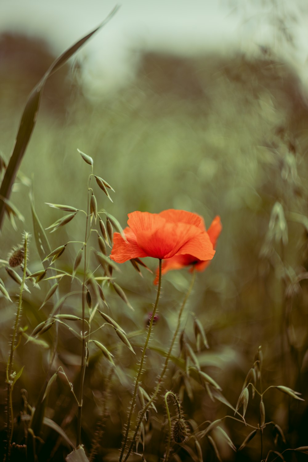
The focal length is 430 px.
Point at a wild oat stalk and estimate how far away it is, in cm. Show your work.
Location: (83, 318)
Edge pixels: (78, 446), (92, 161)
Span in pixels = √((92 - 78)² + (446 - 161)²) = 285 px
True span ≈ 19.1 cm
Depth = focal length · true span / span in pixels = 430 · 19.1 / 285 = 28.8 cm
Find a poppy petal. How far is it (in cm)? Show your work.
Location: (183, 217)
Edge pixels: (160, 212), (203, 222)
Span in pixels = √((203 - 160)² + (222 - 212)²) = 44 px
True span ≈ 3.6 cm
Depth = focal length · true span / span in pixels = 430 · 3.6 / 44 = 35.2 cm
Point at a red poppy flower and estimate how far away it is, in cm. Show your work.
Location: (163, 237)
Edge pixels: (114, 239), (208, 235)
Span in pixels = √((208 - 114)² + (239 - 235)²) = 94 px
True span ≈ 7.0 cm
Depth = focal length · true span / span in pixels = 430 · 7.0 / 94 = 32.0 cm
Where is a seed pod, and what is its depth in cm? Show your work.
Location: (243, 401)
Edge pixels: (243, 417), (246, 387)
Span in pixels = √((246 - 243)² + (417 - 387)²) = 30 px
True span ≈ 2.2 cm
Depth = focal length · true span / span in pixels = 430 · 2.2 / 30 = 31.5 cm
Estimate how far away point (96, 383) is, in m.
0.470
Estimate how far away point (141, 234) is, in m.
0.317
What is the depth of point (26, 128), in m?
0.312
